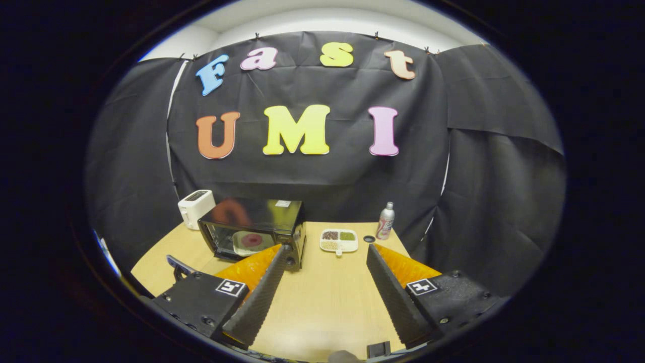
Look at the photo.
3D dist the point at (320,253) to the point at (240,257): 30.9 cm.
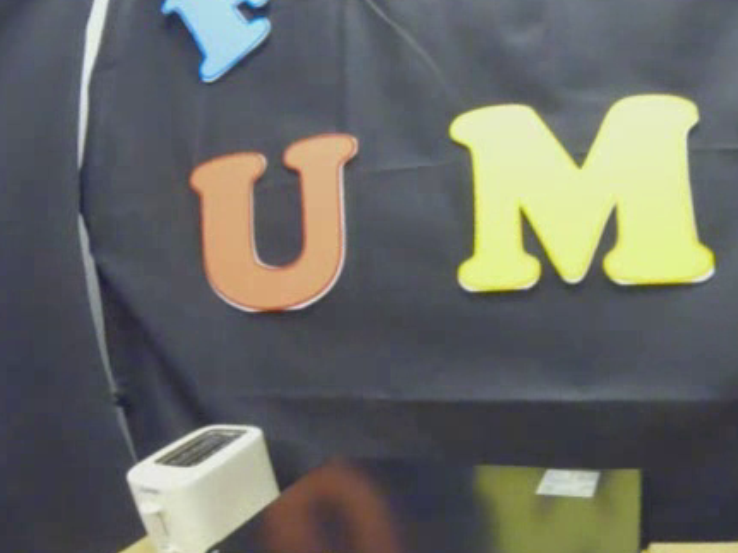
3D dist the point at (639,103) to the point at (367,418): 63.4 cm.
